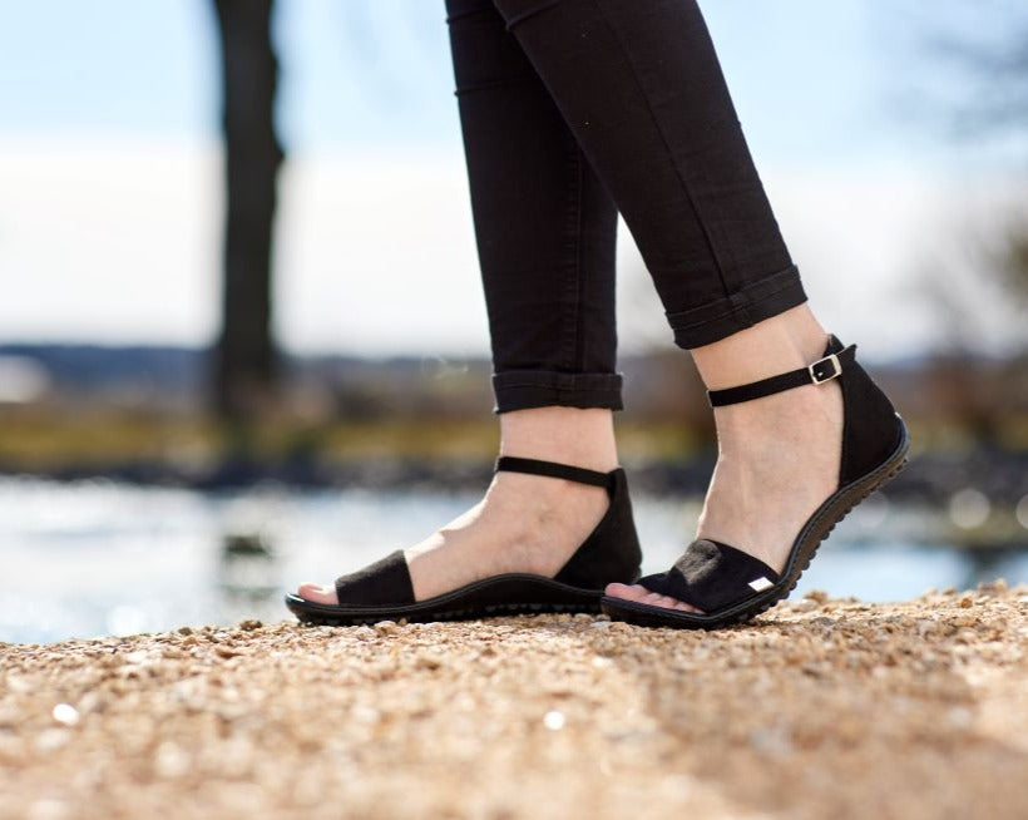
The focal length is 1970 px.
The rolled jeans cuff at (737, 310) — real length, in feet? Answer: 0.3
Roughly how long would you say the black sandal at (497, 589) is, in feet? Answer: 0.8
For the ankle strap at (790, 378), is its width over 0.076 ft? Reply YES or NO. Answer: NO
